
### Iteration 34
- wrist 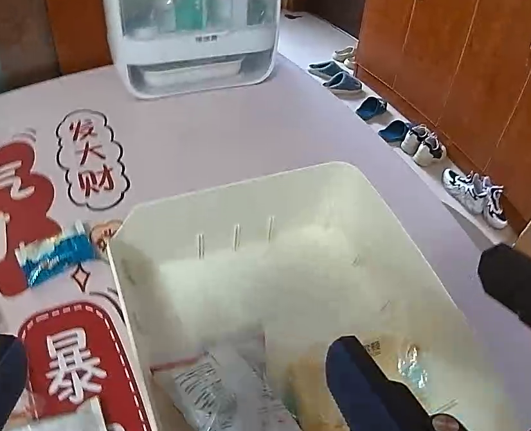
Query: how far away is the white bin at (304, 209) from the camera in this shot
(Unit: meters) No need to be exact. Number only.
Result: 0.40
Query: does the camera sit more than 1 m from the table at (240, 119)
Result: No.
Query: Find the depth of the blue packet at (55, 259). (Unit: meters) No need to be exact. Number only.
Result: 0.34
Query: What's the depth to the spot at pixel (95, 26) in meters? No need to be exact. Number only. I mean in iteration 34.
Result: 0.59
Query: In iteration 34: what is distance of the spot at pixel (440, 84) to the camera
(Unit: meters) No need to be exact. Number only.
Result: 1.72

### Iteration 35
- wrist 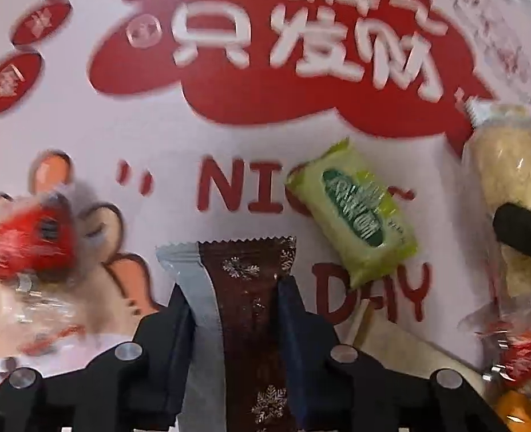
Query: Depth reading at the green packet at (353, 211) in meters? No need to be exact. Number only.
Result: 0.16
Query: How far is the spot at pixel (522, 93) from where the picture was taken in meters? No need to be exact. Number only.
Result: 0.25
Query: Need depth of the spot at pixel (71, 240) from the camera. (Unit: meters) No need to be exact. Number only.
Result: 0.13
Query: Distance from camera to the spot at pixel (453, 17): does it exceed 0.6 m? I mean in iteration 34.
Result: Yes.
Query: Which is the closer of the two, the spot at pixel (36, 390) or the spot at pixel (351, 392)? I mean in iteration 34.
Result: spot at pixel (351, 392)
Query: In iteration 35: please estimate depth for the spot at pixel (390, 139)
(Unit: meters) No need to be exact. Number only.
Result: 0.21
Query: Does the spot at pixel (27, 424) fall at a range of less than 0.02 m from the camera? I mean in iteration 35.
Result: No.
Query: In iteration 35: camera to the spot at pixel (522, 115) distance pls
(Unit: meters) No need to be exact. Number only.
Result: 0.21
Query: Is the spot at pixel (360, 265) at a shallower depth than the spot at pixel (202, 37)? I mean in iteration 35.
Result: Yes.
